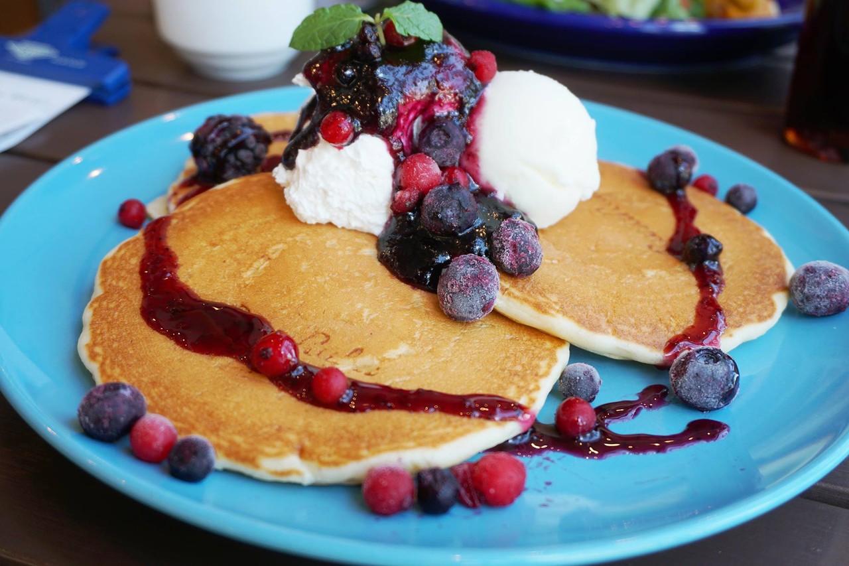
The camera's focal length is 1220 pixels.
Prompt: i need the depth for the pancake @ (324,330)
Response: Roughly 30.7 cm.

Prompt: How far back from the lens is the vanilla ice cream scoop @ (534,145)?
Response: Roughly 34.7 cm.

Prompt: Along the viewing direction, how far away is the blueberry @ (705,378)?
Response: Roughly 30.0 cm.

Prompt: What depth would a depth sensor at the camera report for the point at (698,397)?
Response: Roughly 30.1 cm.

